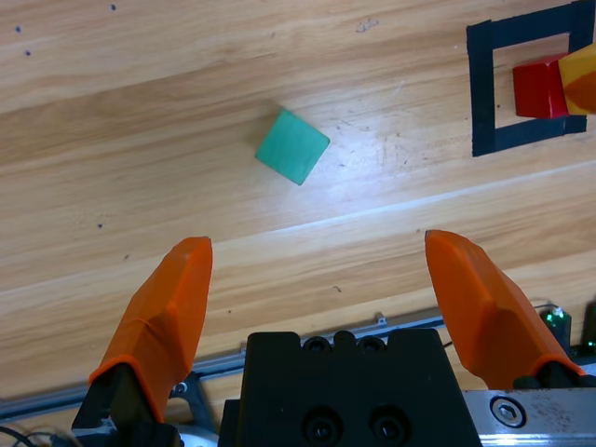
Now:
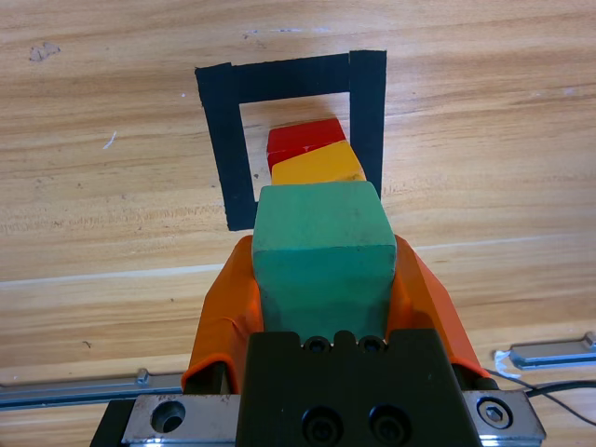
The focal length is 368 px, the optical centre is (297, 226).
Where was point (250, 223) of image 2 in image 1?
[490, 148]
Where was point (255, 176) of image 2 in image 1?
[497, 106]
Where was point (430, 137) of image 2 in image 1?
out of view
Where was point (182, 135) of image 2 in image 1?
[450, 78]
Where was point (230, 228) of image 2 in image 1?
[473, 154]
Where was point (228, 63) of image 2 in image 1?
[489, 20]
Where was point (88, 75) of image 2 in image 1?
[393, 39]
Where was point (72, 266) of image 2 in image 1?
[344, 206]
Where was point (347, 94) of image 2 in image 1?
[568, 33]
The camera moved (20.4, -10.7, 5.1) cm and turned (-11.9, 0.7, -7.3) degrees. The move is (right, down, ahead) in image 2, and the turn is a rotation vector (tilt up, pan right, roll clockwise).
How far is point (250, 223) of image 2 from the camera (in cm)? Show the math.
Match in image 1: (490, 148)
Lens distortion: small
Without the rotation = (490, 148) rotated by (11.9, -0.7, 7.3) degrees = (510, 91)
Disparity in x = 510 - 250 = 260 px
Pixels from centre = 510 - 297 = 213 px
Depth = (focal length * move right - pixels from centre * move ahead) / disparity = (368 * 20.4 - 213 * 5.1) / 260 = (7507.2 - 1086.3) / 260 = 6420.9 / 260 = 24.7 cm
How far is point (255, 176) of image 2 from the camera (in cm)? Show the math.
Match in image 1: (497, 106)
Lens distortion: small
Without the rotation = (497, 106) rotated by (11.9, -0.7, 7.3) degrees = (528, 45)
Disparity in x = 528 - 255 = 273 px
Pixels from centre = 528 - 297 = 231 px
Depth = (focal length * move right - pixels from centre * move ahead) / disparity = (368 * 20.4 - 231 * 5.1) / 273 = (7507.2 - 1178.1) / 273 = 6329.1 / 273 = 23.2 cm
